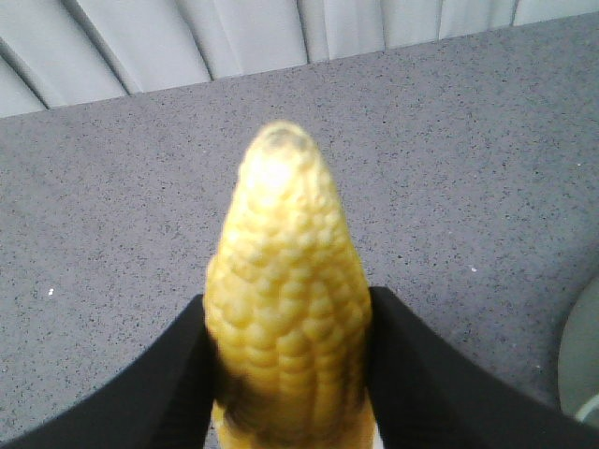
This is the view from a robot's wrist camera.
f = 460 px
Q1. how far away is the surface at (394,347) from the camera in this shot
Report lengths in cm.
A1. 9.1 centimeters

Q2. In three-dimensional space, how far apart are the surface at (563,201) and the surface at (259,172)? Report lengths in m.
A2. 0.430 meters

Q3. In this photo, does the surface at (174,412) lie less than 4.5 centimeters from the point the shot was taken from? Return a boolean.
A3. False

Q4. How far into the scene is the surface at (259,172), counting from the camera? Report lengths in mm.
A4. 85 millimeters

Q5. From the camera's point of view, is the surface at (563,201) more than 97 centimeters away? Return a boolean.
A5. False

